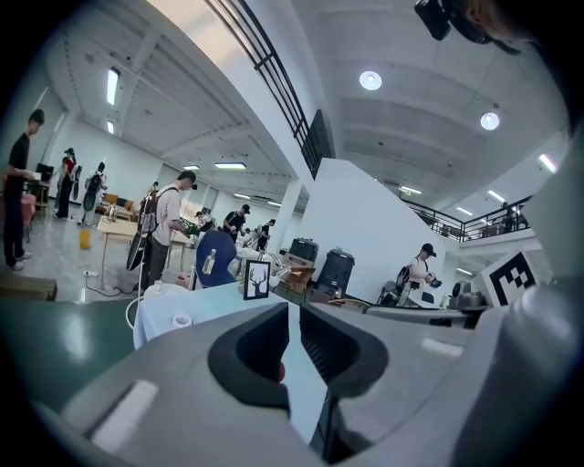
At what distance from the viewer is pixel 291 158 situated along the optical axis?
7.741ft

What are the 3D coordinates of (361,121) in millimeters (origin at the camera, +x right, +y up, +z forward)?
(2280, 3777, 3526)

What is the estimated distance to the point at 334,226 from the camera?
10.680ft

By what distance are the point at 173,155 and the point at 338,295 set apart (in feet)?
20.944

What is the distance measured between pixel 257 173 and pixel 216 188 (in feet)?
7.029

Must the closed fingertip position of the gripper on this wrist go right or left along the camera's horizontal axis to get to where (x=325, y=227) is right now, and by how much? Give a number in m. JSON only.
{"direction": "right", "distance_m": 0.783}

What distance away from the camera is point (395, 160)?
14.665 ft

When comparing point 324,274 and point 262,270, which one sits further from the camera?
point 324,274

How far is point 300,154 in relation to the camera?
258.7cm

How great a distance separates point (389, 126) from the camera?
3.213 meters

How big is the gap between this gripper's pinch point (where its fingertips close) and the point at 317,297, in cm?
55.4

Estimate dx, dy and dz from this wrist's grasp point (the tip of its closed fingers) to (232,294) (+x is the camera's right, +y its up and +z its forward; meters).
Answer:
(-0.307, -0.237, 0.507)

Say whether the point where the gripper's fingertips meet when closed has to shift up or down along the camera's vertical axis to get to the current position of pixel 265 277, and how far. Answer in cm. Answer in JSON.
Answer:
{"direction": "down", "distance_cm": 17.6}

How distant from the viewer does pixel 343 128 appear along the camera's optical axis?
409.8 centimetres

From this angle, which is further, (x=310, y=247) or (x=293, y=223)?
(x=293, y=223)

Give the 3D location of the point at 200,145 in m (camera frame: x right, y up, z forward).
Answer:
(-2.157, 2.096, 2.518)

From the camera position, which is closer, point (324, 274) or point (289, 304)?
point (289, 304)

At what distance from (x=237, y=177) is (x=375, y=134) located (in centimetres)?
502.7

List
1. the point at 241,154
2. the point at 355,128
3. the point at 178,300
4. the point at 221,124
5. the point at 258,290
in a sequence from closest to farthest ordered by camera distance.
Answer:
the point at 178,300, the point at 258,290, the point at 221,124, the point at 241,154, the point at 355,128

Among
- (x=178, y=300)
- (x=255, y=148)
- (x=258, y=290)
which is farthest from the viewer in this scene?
(x=255, y=148)

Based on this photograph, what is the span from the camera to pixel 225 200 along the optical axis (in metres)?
4.832

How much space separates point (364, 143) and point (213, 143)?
5159 mm

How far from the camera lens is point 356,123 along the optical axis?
12.100 feet

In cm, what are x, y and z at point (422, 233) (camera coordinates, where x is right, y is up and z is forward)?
(312.8, 3.2, 262.8)

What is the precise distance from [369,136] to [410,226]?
3.618 metres

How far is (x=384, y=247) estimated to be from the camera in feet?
9.423

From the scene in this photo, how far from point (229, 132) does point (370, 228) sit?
11.692 feet
